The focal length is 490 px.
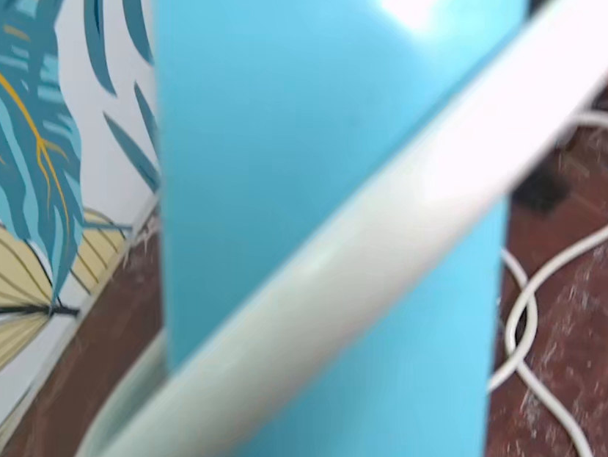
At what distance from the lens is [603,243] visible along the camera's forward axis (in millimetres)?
391

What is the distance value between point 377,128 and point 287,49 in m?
0.011

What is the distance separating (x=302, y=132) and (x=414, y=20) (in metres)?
0.014

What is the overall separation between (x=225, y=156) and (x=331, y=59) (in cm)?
1.3

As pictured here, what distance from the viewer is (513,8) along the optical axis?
44mm

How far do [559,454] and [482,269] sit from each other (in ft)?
1.147

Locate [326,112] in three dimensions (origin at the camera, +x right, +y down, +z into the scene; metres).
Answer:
(0.002, -0.010, 0.046)

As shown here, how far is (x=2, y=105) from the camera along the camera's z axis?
486 mm

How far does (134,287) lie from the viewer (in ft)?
1.787

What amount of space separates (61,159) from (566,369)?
1.703 feet

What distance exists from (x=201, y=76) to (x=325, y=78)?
1.1cm

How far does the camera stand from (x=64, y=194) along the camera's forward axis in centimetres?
55.1

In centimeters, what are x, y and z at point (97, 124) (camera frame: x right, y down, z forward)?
(-23.4, -11.0, 57.2)

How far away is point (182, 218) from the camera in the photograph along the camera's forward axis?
0.049 metres

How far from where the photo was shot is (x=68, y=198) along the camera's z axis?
1.823ft

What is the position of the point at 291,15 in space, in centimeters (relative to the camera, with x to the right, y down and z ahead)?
(-0.1, -1.8, 4.5)

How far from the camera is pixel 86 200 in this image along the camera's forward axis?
0.573 meters

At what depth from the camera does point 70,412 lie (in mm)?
487
